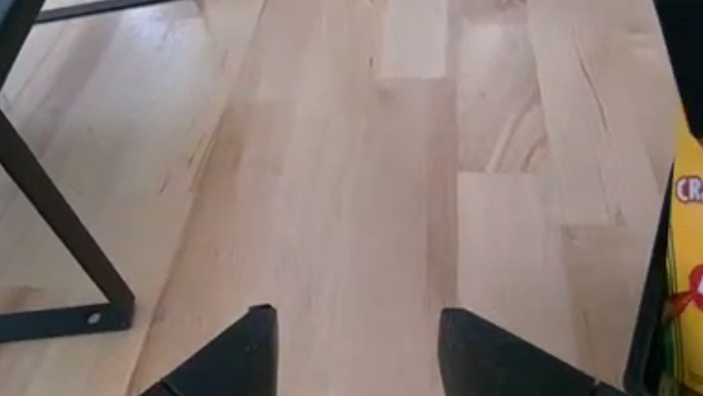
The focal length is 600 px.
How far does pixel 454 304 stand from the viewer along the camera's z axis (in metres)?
0.261

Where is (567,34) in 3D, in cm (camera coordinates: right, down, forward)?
(13.1, -10.0, 38.2)

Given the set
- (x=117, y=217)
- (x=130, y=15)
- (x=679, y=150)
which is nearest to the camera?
(x=679, y=150)

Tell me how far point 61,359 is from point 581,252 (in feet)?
0.787

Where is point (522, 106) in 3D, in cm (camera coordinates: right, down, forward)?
(9.4, -5.0, 34.2)

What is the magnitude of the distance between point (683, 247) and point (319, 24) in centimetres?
30.5

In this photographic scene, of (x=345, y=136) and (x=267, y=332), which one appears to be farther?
(x=345, y=136)

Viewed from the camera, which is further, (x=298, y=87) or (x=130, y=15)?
(x=130, y=15)

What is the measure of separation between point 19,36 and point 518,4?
1.033 ft

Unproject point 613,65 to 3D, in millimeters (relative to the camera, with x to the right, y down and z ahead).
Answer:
(149, -75, 358)

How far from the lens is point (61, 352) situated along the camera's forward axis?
0.264m

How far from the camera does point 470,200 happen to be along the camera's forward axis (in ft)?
0.983

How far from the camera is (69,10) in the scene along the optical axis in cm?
48.4

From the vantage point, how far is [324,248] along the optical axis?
0.948ft

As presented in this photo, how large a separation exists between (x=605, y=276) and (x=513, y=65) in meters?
0.155

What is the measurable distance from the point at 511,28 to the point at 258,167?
0.188 meters

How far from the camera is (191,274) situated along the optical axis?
0.941 ft

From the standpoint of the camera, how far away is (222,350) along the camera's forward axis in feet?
0.275

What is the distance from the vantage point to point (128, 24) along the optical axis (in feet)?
1.507

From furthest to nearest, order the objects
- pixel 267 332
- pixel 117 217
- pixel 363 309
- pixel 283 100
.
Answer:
pixel 283 100
pixel 117 217
pixel 363 309
pixel 267 332

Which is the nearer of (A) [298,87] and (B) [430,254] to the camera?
(B) [430,254]

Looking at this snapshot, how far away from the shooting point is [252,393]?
8.0 centimetres

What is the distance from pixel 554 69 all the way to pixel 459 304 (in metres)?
0.172
